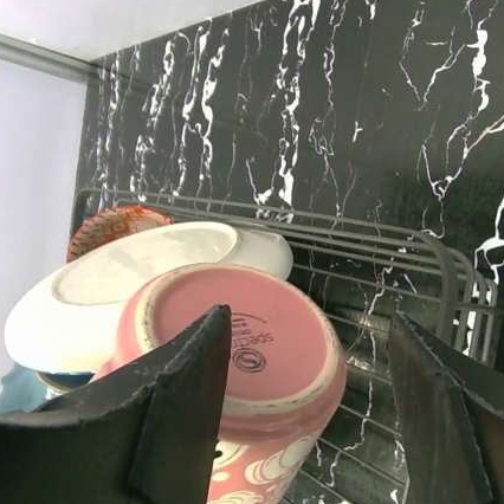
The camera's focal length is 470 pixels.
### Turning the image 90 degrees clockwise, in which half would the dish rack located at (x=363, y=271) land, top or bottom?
bottom

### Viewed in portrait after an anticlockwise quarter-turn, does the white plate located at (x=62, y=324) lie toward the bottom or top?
bottom

